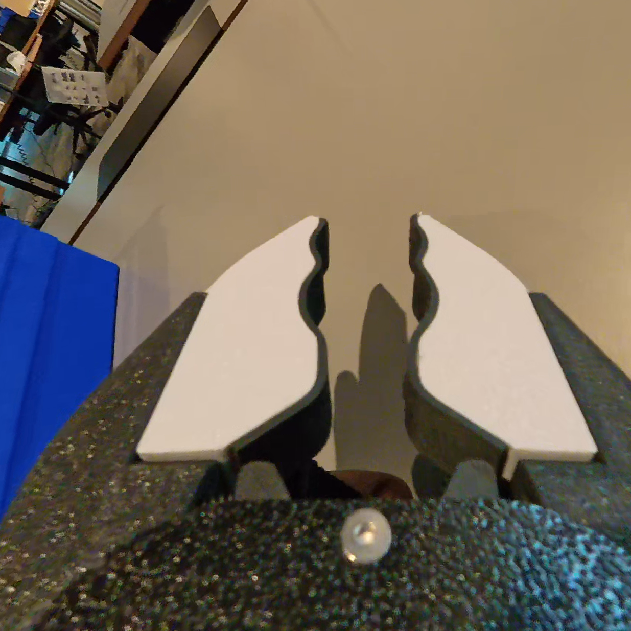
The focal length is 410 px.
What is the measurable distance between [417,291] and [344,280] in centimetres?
8.4

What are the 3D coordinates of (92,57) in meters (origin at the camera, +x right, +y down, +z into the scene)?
(-2.552, -3.060, 4.828)

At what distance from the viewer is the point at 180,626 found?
1.98 inches

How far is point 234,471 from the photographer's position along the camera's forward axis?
0.228ft

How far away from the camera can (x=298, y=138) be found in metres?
0.245

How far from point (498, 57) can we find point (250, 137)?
187 millimetres

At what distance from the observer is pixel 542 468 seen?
2.42 inches

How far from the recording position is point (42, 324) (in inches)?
12.54

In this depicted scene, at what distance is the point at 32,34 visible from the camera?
4217mm

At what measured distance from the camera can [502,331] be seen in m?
0.082

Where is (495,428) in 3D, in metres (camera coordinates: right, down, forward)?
(0.030, 0.018, 0.066)

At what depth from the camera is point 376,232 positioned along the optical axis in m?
0.180

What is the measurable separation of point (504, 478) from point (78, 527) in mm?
60

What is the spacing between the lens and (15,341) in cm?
30.0

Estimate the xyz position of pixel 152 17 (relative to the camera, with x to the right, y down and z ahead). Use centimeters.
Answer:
(-57.6, -108.5, 143.9)
